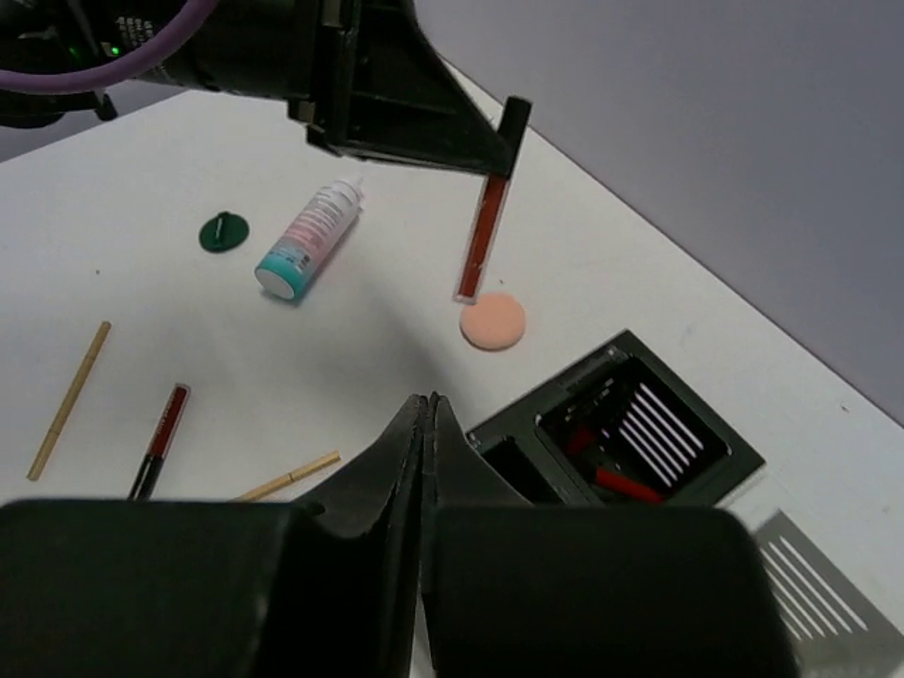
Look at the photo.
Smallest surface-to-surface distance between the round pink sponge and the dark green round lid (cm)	24.8
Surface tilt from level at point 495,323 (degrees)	2
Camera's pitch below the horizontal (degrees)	57
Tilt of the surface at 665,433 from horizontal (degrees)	89
